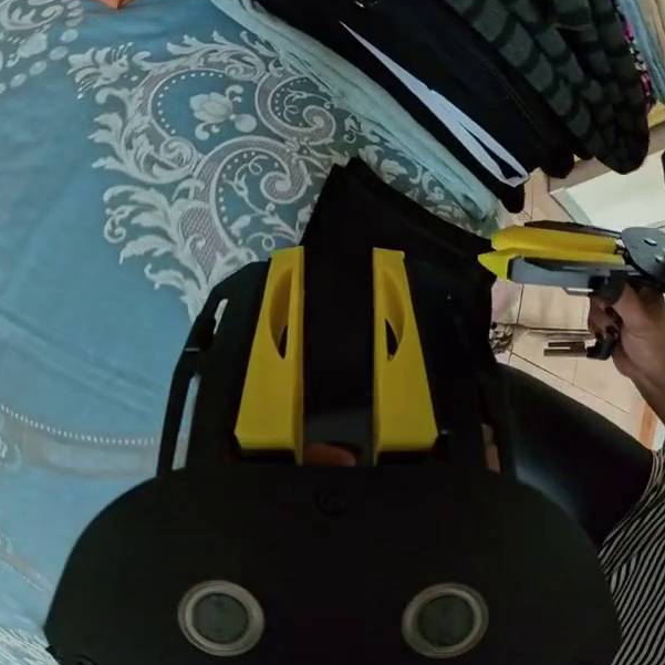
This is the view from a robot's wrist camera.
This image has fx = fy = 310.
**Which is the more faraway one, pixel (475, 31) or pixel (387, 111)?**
Pixel (387, 111).

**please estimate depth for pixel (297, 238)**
350 mm.

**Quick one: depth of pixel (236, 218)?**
323 mm.

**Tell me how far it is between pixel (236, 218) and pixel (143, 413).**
251 mm.

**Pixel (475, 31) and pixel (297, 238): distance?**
303 mm.

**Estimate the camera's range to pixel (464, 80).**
258 mm.

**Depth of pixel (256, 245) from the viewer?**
332 mm.

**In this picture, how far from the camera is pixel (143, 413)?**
324 mm.

